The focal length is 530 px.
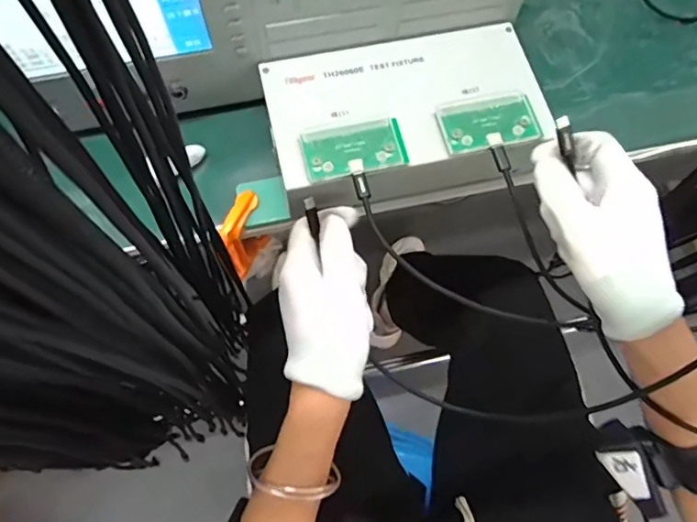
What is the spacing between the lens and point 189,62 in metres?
0.42

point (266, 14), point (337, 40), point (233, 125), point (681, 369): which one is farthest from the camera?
point (233, 125)

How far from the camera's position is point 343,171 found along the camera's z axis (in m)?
0.39

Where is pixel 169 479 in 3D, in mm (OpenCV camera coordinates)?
(-523, 637, 1533)

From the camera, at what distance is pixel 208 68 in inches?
16.73

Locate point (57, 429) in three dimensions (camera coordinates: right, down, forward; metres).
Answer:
(-0.397, 0.229, 0.717)

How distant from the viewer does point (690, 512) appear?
1.267 ft

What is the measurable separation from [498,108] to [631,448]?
0.873 ft

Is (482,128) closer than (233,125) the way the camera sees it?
Yes

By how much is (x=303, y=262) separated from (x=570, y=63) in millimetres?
346

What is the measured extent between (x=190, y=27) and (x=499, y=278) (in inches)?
22.22

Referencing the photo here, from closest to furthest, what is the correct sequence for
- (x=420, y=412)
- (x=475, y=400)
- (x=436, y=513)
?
1. (x=436, y=513)
2. (x=475, y=400)
3. (x=420, y=412)

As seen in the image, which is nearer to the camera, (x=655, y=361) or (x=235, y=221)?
(x=655, y=361)

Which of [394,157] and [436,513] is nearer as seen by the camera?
[394,157]

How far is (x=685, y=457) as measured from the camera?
1.161ft

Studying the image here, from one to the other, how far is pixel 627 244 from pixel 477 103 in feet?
0.52

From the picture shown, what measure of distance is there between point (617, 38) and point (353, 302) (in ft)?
1.33

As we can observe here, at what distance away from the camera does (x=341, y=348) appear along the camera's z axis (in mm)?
338

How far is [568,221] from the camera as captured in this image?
0.34m

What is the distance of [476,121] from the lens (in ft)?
1.33

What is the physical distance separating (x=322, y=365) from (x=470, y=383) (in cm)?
40.5

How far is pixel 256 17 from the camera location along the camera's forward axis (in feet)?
1.27

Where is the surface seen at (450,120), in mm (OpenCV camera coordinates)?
(78, -107, 401)
